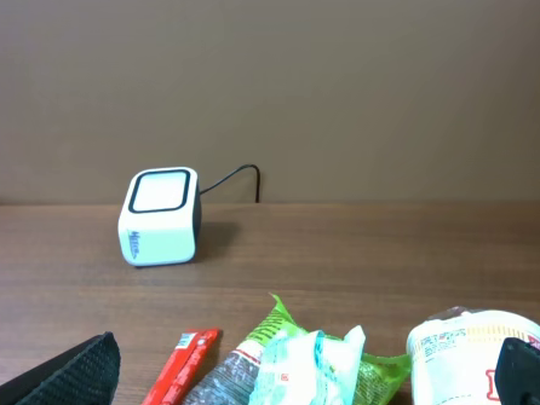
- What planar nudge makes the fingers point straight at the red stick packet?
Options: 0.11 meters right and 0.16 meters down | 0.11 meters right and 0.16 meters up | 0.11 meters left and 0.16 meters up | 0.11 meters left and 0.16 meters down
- 0.11 meters left and 0.16 meters down
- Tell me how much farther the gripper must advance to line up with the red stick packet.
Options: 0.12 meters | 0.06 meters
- 0.12 meters
